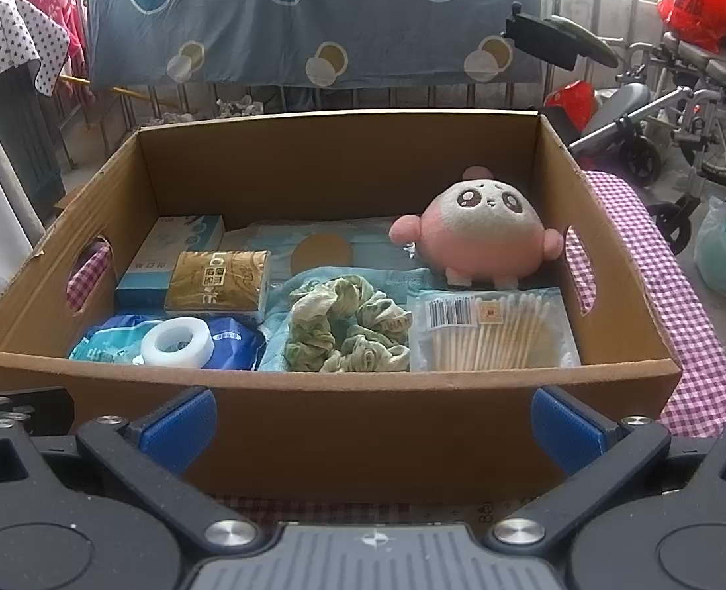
closest to cam between point (127, 278) and point (468, 336)?
point (468, 336)

Camera-wise, point (497, 424) or point (251, 530), which is closer?
point (251, 530)

what depth is point (522, 231) at
(in centimetres) Roughly is fine. Say it as you would aloud.
thirty-four centimetres

distance from camera to point (483, 104)? (in centimetres) Roughly is fine. Say it as you would aloud.
one hundred seventy-two centimetres

Give the depth of point (183, 189) relative to the camera. (in centimetres) Roughly is fine. Say it as you would aloud.
forty-four centimetres

